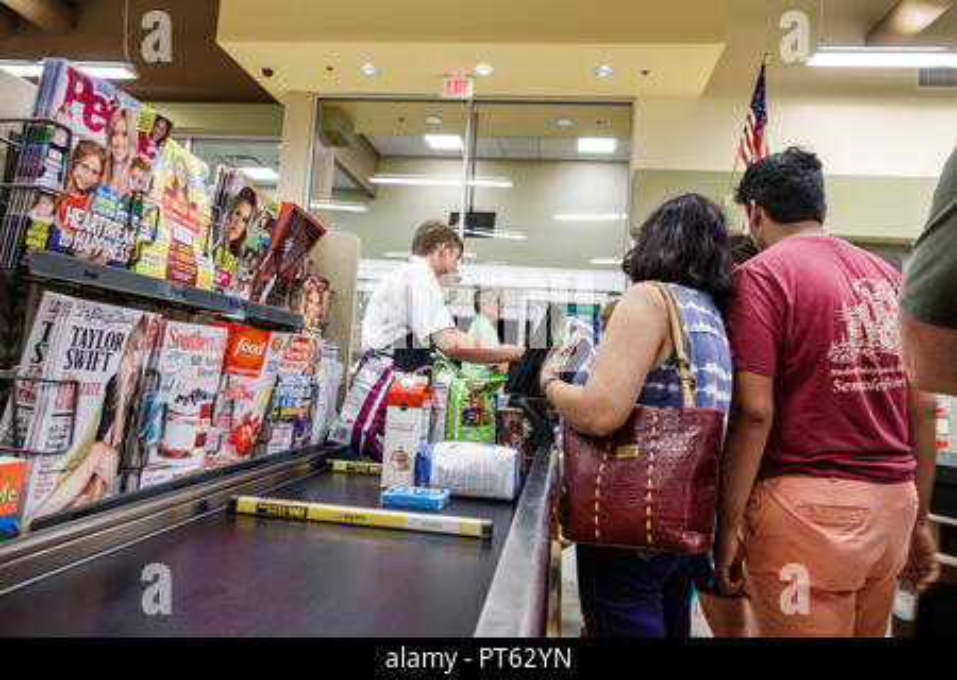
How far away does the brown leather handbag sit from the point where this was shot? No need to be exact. around 1.4 m
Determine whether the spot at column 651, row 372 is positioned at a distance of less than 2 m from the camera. yes
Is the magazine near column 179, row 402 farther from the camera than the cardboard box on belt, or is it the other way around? the cardboard box on belt
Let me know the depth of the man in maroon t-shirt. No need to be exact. around 1.5 m
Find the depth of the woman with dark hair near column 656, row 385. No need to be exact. around 1.5 m
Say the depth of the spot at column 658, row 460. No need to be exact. around 1.4 m
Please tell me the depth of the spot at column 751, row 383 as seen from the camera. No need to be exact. around 1.5 m
